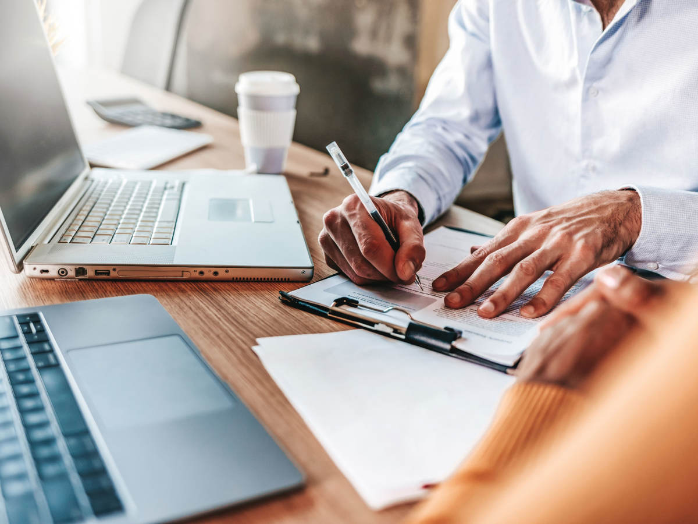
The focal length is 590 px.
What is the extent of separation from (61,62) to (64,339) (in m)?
2.93

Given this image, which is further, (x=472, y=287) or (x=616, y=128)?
(x=616, y=128)

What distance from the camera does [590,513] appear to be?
260 mm

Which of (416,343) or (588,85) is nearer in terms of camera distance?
(416,343)

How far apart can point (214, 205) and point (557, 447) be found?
2.23ft

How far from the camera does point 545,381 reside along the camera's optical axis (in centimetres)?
34

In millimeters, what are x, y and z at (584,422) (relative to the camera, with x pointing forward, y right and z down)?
(284, 113, 77)

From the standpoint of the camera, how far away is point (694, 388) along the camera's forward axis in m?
0.26

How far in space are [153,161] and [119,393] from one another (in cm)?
78

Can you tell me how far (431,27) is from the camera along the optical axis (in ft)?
5.77

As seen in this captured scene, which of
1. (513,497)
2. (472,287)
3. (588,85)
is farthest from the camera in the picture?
(588,85)

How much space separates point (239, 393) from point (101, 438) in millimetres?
118

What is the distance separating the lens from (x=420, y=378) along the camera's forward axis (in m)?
0.50

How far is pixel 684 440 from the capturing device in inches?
10.5

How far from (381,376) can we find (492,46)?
2.69 ft

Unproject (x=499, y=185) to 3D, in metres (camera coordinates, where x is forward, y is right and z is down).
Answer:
(1.85, 0.47, -0.24)

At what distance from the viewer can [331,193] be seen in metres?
1.09

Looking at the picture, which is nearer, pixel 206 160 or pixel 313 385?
pixel 313 385

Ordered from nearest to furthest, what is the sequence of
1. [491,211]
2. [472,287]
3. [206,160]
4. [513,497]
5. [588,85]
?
1. [513,497]
2. [472,287]
3. [588,85]
4. [206,160]
5. [491,211]

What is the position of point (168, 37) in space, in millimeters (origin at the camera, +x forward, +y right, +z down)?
(2199, -672, -835)

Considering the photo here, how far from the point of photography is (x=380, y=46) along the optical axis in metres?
1.86

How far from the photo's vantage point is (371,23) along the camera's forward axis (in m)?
1.85

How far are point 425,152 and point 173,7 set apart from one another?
161cm
